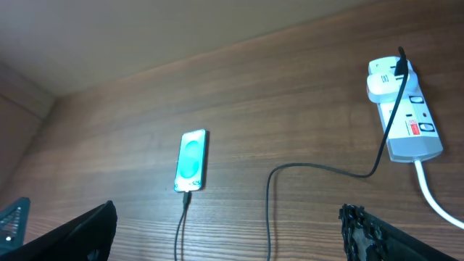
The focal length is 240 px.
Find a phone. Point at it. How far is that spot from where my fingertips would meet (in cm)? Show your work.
Where the fingertips would meet: pixel (229, 216), depth ≈ 9.5 cm
Phone: pixel (189, 182), depth ≈ 49.7 cm
Forward = object depth - fingertip depth = 49.7 - 9.5 = 40.2 cm
Right of the fingertips ≈ -8.5 cm
Down from the fingertips ≈ 7.6 cm
Distance = √(forward² + right² + down²) = √(40.2² + (-8.5)² + 7.6²) = 41.8 cm
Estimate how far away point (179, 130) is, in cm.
60.4
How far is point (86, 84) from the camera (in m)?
0.92
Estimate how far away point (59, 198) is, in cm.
65.6
